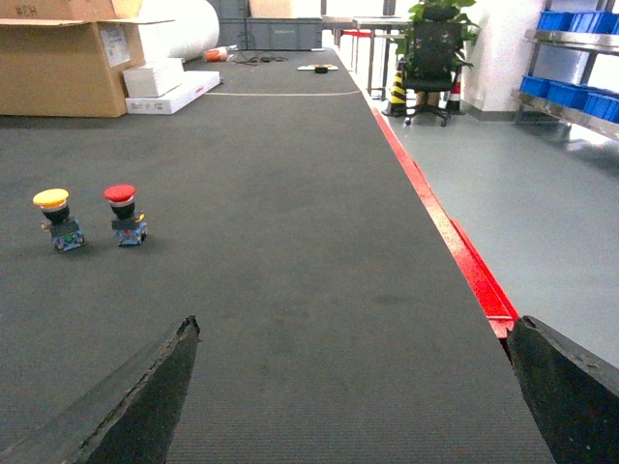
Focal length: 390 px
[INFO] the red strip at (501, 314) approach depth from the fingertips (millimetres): 256
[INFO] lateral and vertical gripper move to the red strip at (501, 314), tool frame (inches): 8 right, then 9 down
